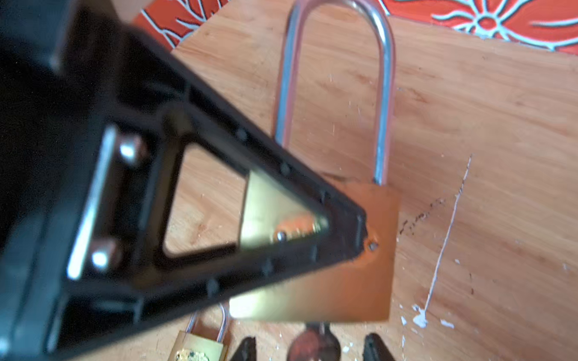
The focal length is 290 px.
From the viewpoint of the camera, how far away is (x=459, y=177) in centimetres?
29.0

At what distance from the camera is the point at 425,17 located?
0.455 meters

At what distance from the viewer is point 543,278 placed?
0.226 m

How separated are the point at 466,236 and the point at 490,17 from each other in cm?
32.2

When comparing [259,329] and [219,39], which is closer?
[259,329]

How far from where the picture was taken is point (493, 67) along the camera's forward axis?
0.354m

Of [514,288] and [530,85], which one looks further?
[530,85]

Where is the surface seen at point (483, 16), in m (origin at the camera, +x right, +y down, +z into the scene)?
(0.281, -0.222, 0.397)

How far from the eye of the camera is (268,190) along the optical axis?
0.091 metres

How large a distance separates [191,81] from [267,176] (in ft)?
0.098

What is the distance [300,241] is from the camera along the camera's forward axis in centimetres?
8.5

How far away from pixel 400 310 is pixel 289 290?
0.194 meters

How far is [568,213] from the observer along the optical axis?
9.64 inches

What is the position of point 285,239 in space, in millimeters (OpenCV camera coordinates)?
(-1, 17, 89)

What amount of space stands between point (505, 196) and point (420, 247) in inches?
3.91

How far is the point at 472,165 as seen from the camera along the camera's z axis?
0.962 ft

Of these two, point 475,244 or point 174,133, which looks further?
point 475,244

